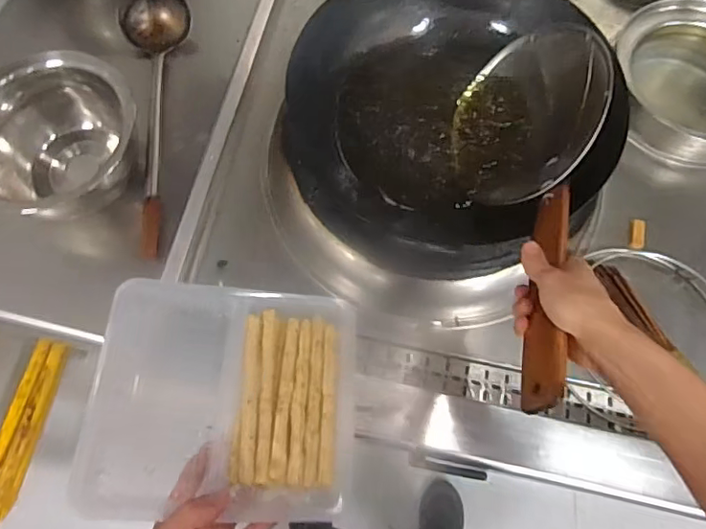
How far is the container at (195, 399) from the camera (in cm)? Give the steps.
Endpoints: (86, 402), (353, 402)
Real span ≈ 25.1 cm
Apparent span = 353 - 86 = 267 px
Focal length ≈ 550 px
Distance from the camera = focal length * real span / apparent span = 550 * 25.1 / 267 = 51.7 cm
